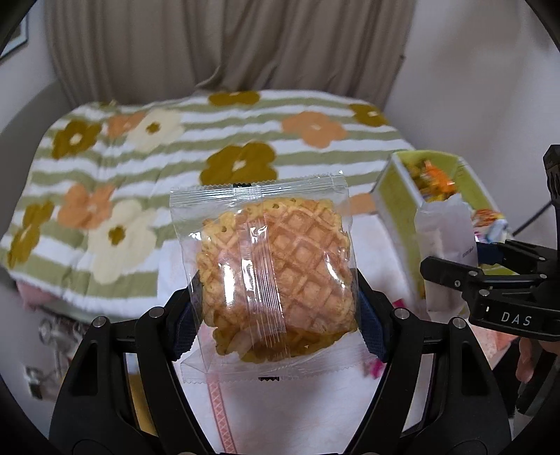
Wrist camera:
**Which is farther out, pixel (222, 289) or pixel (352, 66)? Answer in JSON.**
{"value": "pixel (352, 66)"}

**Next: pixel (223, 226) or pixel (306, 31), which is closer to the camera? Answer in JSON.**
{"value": "pixel (223, 226)"}

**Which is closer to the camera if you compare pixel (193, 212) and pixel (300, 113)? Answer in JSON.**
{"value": "pixel (193, 212)"}

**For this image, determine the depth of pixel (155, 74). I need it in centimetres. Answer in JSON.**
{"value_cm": 91.7}

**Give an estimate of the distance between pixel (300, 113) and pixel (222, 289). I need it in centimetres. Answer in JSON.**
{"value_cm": 101.2}

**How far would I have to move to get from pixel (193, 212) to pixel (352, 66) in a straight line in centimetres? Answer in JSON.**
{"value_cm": 146.0}

